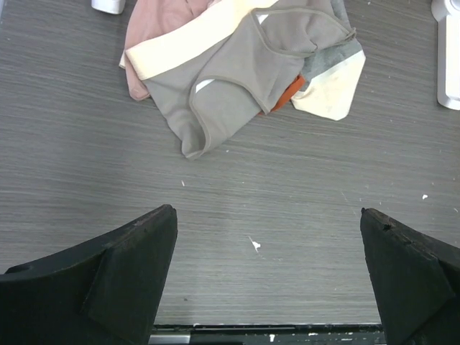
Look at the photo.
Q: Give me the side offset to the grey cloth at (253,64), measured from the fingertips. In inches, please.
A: My estimate is 0.8 in left.
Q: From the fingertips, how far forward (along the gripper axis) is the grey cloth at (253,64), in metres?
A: Close to 0.269 m.
